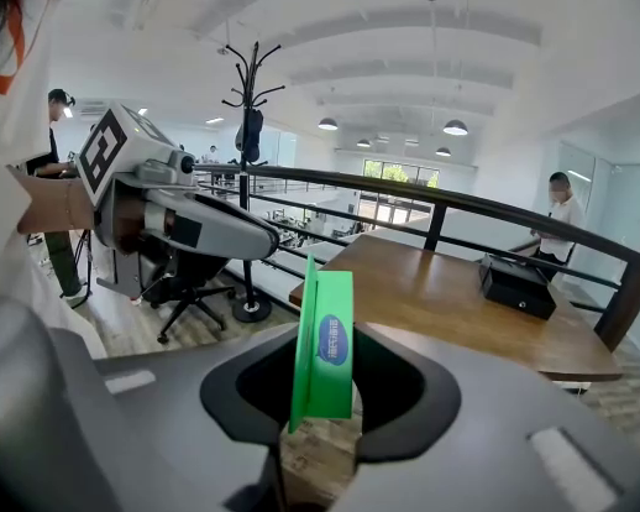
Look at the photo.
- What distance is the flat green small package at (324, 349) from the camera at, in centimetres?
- About 9.8 cm
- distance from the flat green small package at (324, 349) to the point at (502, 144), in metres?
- About 5.110 m
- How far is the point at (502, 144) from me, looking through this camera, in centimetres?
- About 244.6 cm
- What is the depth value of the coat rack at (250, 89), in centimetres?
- About 71.3 cm
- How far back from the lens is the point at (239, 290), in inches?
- About 59.8 in
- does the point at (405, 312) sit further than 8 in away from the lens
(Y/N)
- Y
